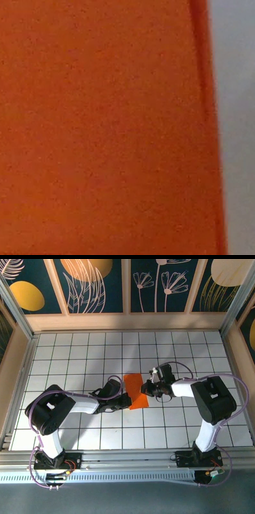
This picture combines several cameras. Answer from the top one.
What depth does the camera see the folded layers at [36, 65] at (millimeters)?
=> 101 millimeters.
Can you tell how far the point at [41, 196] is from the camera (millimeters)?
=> 105 millimeters.
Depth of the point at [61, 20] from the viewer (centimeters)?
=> 9.6 centimeters.
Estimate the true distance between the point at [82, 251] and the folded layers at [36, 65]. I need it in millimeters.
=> 38 millimeters.
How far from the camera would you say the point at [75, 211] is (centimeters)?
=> 10.0 centimeters.
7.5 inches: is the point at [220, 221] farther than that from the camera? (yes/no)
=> No.
